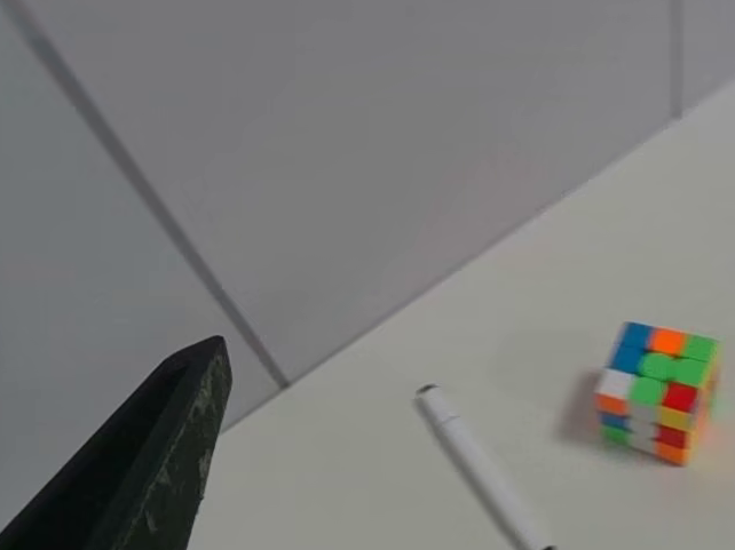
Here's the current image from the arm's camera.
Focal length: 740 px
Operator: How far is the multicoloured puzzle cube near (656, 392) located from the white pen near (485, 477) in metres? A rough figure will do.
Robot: 0.12 m
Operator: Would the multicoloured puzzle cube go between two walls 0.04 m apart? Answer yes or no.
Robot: no
